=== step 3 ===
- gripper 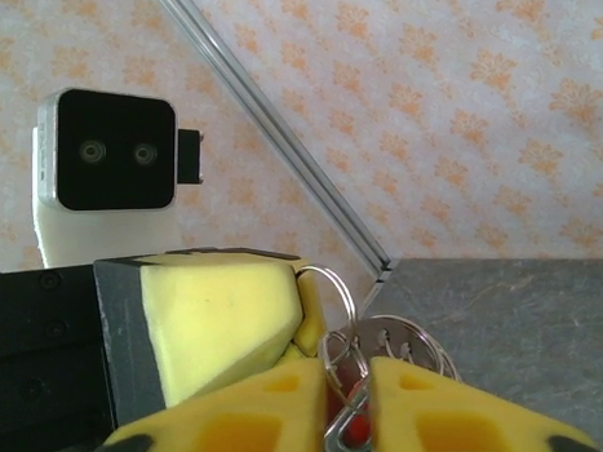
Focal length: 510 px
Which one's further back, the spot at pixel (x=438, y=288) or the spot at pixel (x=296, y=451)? The spot at pixel (x=438, y=288) is the farther one.
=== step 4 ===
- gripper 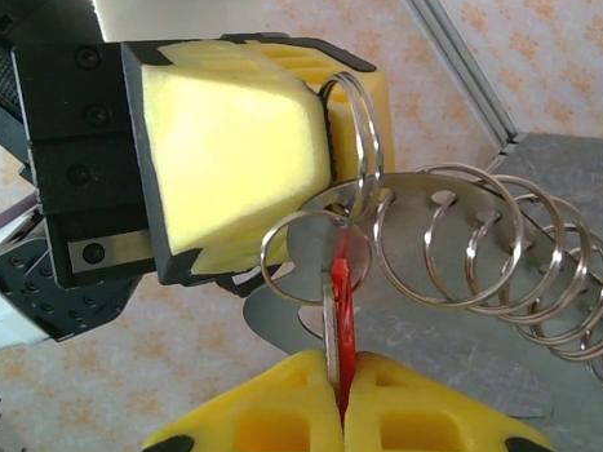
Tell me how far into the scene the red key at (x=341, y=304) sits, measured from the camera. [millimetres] 88 millimetres, roughly.
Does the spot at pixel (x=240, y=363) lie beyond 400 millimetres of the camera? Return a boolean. true
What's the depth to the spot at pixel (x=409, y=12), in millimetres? Roughly 799 millimetres.
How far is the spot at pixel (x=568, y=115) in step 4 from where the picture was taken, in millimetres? About 729 millimetres.
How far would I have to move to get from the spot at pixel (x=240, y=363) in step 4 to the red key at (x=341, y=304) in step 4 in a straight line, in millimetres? Looks like 807 millimetres.
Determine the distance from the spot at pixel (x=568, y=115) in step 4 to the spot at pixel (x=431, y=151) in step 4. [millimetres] I get 233 millimetres.
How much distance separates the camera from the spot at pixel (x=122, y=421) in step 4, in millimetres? The camera is 823 millimetres from the spot at pixel (x=122, y=421) in step 4.
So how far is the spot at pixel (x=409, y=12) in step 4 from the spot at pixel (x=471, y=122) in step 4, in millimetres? The distance is about 227 millimetres.
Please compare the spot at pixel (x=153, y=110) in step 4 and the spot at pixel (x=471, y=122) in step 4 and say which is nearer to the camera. The spot at pixel (x=153, y=110) in step 4 is nearer.
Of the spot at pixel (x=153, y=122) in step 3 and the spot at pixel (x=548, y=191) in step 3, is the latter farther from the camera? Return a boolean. true
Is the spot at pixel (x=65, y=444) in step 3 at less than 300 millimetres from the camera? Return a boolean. true
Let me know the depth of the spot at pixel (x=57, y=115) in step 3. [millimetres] 166 millimetres.
